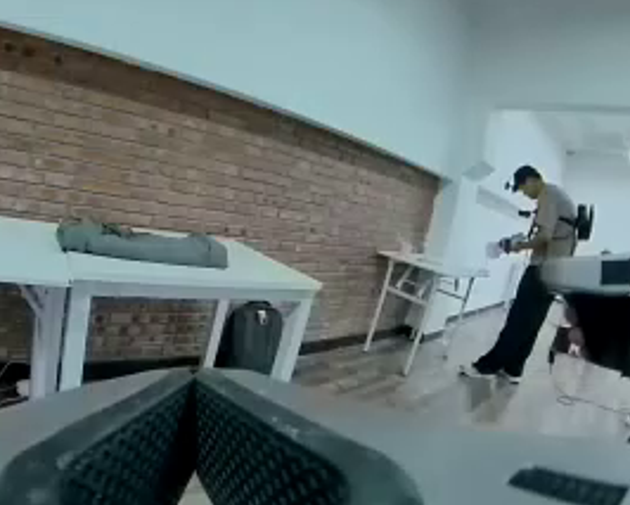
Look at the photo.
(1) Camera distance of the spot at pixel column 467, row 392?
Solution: About 2.583 m
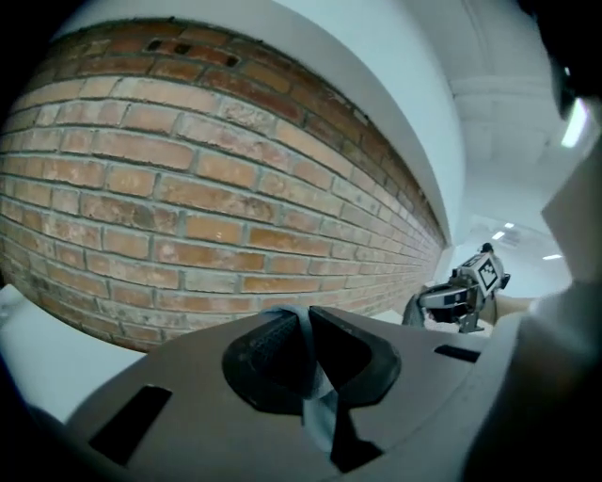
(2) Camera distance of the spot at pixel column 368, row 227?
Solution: About 0.482 m
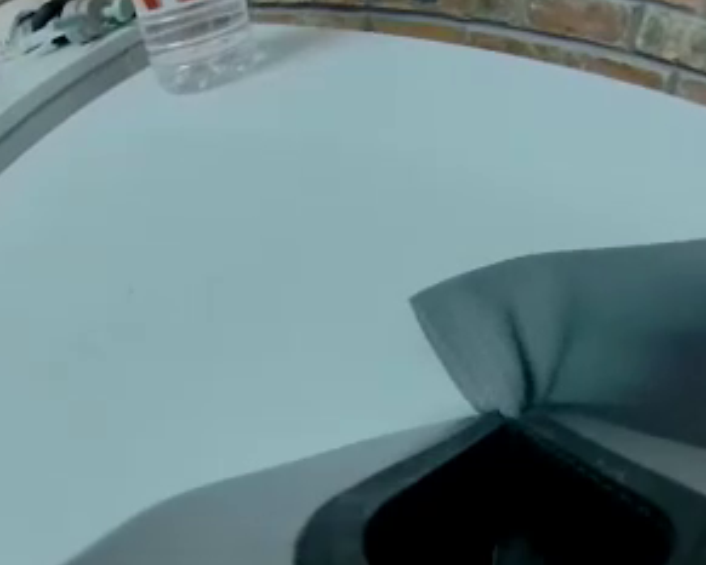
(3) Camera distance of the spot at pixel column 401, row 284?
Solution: About 0.147 m
